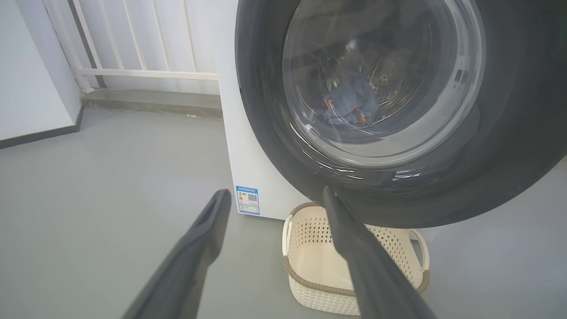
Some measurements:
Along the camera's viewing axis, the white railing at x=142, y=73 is 139 centimetres out.
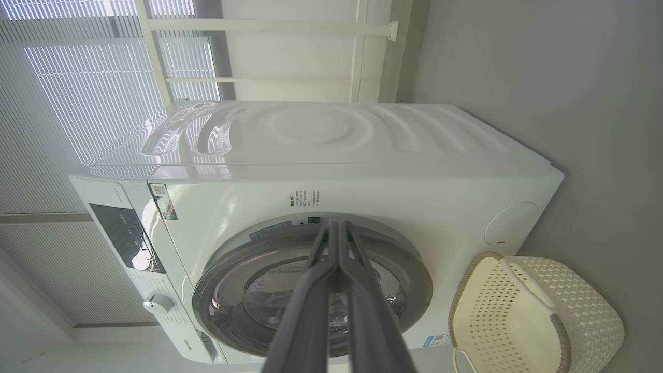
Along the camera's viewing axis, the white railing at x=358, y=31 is 110 centimetres out.
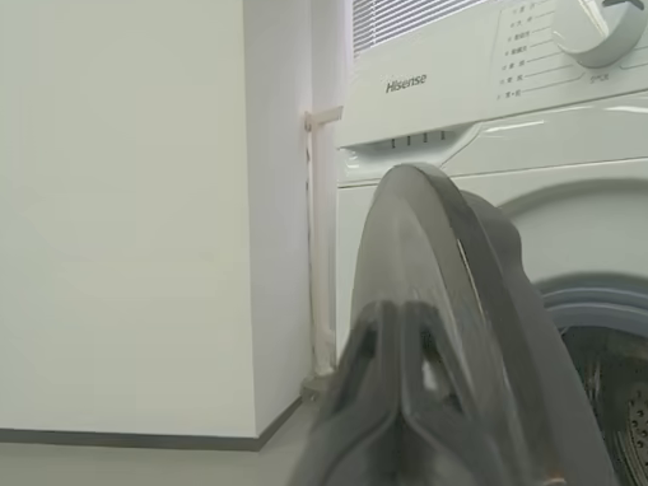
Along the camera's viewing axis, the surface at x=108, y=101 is 195 centimetres out.
